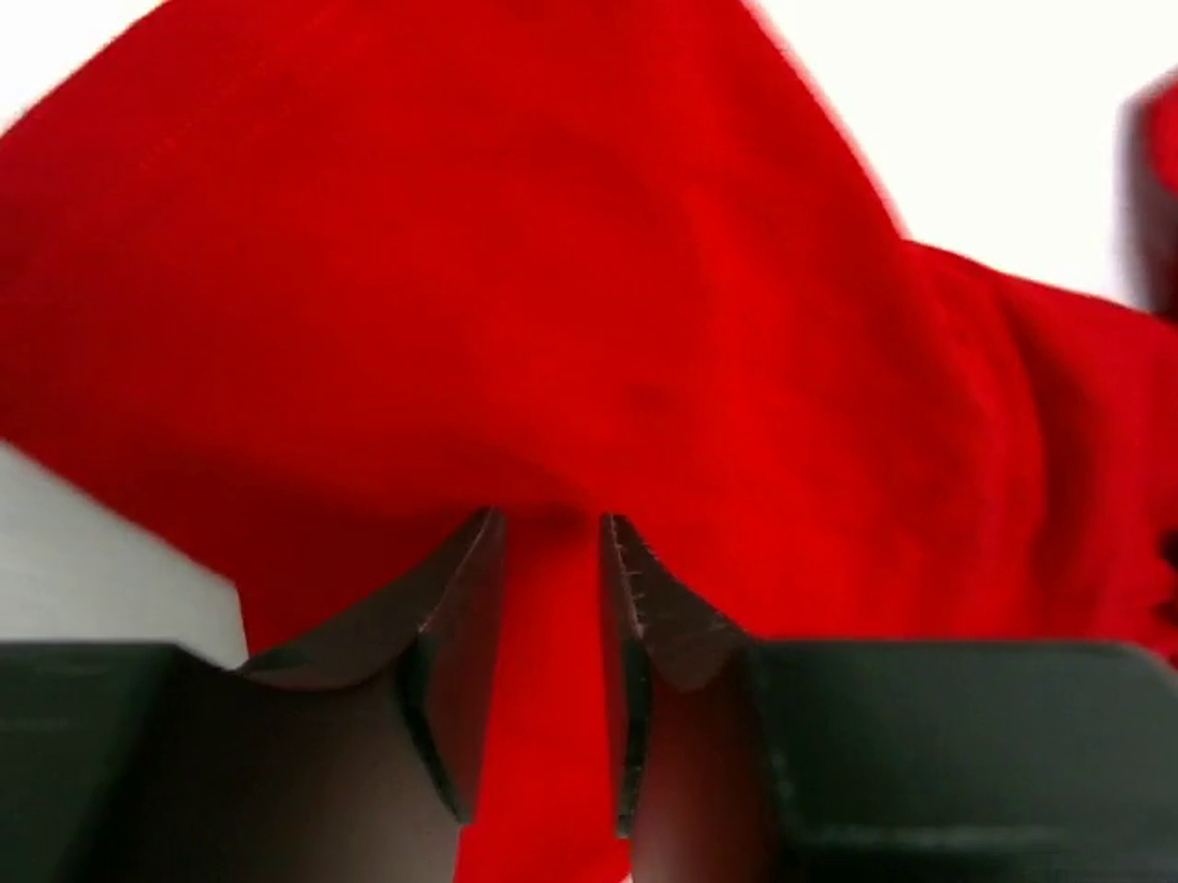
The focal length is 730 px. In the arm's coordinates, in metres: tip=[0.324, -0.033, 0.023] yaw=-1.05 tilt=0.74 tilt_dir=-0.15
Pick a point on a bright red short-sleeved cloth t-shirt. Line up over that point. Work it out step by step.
Bright red short-sleeved cloth t-shirt: pixel (553, 313)
Spot straight below the gripper: (528, 513)
Offset right in the picture ~ 0.009 m
Offset up in the picture ~ 0.041 m
Picture right, in the arm's axes = (cos(yaw), sin(yaw)) = (cos(-1.05), sin(-1.05)) = (0.498, -0.867)
Picture up, in the arm's axes = (-sin(yaw), cos(yaw)) = (0.867, 0.498)
Move = offset right * picture right + offset up * picture up = 0.009 * (0.498, -0.867) + 0.041 * (0.867, 0.498) = (0.040, 0.013) m
New position = tip + move = (0.324, -0.033) + (0.040, 0.013) = (0.364, -0.020) m
Distance to move = sqrt(0.040**2 + 0.013**2) = 0.042 m
Lined up before the move (within 0.02 m)? 0.042 >= 0.02, so no
